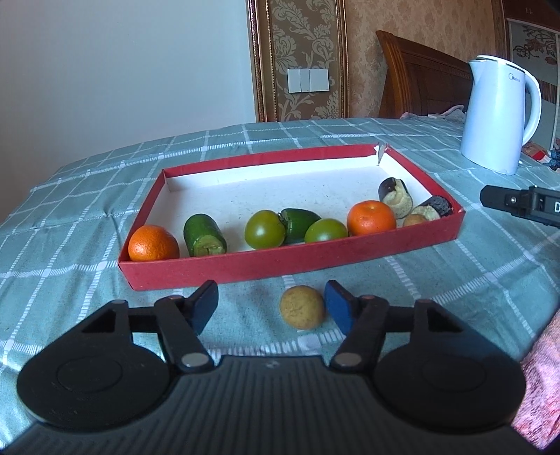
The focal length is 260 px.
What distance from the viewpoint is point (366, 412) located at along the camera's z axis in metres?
0.04

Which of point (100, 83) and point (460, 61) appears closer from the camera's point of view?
point (100, 83)

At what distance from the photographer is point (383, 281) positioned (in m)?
0.19

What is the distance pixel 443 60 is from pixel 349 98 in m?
0.82

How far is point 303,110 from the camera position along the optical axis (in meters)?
0.89

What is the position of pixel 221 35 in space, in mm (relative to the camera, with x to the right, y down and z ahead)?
(-165, -602, 679)

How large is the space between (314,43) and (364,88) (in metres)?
0.35

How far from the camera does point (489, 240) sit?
21.3 centimetres

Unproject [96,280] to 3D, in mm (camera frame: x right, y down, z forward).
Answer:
(-167, 56, 204)

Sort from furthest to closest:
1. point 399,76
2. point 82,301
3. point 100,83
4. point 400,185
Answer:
point 399,76 → point 100,83 → point 400,185 → point 82,301

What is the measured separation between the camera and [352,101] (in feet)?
3.34

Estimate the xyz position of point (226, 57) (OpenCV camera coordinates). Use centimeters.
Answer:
(-14.9, -53.5, 72.5)

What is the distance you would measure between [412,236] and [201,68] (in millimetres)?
805

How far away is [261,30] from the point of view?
2.221 ft

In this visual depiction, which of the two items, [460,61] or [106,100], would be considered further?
[460,61]

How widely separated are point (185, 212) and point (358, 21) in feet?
3.67

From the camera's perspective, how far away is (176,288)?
194 mm

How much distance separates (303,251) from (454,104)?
1.64m

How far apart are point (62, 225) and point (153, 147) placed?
0.32 metres

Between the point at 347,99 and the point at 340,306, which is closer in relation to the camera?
the point at 340,306

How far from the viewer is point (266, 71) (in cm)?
75.7

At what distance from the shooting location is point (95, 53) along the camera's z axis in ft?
1.82

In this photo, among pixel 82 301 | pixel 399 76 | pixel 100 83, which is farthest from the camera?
pixel 399 76
